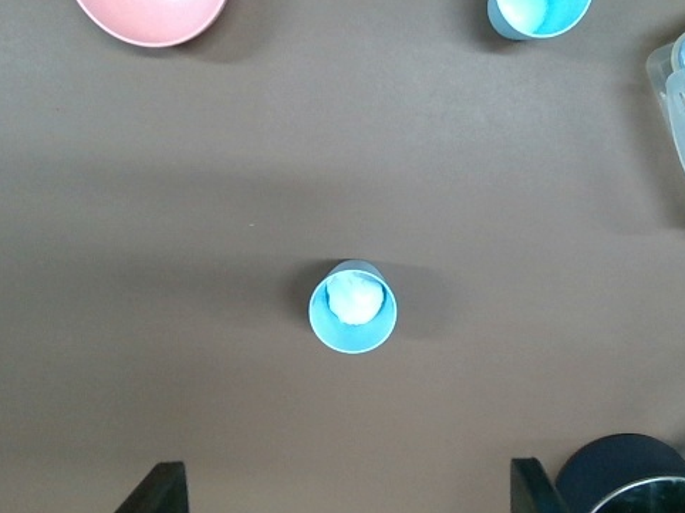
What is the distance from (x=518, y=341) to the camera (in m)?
0.557

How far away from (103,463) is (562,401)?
1.664 feet

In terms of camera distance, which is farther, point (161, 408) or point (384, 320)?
point (161, 408)

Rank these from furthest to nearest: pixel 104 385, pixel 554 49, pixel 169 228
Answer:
pixel 104 385, pixel 169 228, pixel 554 49

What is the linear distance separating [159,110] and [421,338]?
1.102 feet

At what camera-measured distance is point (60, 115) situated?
0.533m

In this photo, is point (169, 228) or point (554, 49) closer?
point (554, 49)

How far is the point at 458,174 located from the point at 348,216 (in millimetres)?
113

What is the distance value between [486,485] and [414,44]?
1.545 ft

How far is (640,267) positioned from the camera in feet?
1.738

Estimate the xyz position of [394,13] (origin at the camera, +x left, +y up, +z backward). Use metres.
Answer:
(-0.047, 0.217, -0.492)

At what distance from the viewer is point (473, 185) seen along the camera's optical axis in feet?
1.714

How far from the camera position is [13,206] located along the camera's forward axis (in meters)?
0.557

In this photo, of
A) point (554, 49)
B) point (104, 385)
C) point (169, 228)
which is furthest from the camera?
point (104, 385)

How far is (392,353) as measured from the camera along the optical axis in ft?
1.869

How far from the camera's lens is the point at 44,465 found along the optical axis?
0.626 m

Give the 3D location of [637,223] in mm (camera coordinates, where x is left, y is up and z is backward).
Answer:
(-291, 32, -520)

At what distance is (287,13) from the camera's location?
0.498 metres

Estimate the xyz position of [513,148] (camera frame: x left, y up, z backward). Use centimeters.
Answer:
(-16.2, 10.2, -51.2)

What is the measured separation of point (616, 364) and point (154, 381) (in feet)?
1.602

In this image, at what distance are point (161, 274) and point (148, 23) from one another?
232 millimetres

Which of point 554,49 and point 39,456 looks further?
point 39,456

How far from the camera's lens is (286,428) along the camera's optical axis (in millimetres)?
598
